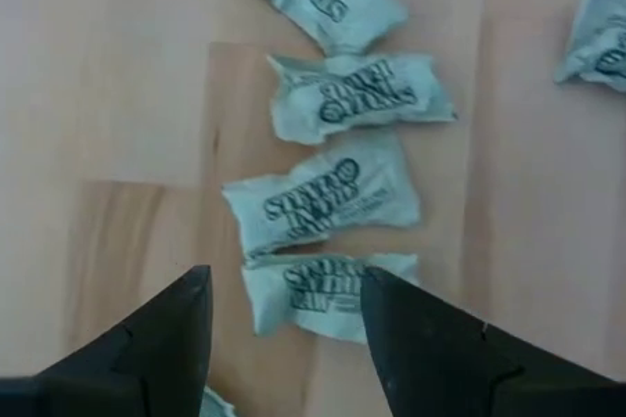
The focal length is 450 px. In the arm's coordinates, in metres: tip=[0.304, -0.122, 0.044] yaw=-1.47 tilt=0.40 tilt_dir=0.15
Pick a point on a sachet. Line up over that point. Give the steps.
Sachet: pixel (320, 291)
Going straight down, the gripper lands at: (282, 276)
Error right in the picture ≈ 0.013 m
Error up in the picture ≈ -0.004 m
Picture right, in the arm's axes = (cos(yaw), sin(yaw)) = (cos(-1.47), sin(-1.47)) = (0.101, -0.995)
Picture up, in the arm's axes = (-sin(yaw), cos(yaw)) = (0.995, 0.101)
Move = error right × picture right + error up × picture up = 0.013 × (0.101, -0.995) + (-0.004) × (0.995, 0.101) = (-0.003, -0.013) m
Target = tip + move = (0.304, -0.122) + (-0.003, -0.013) = (0.301, -0.135) m
Length of the move = √((-0.003)² + (-0.013)²) = 0.013 m
Lined up already (within 0.02 m)? 0.013 < 0.02, so yes
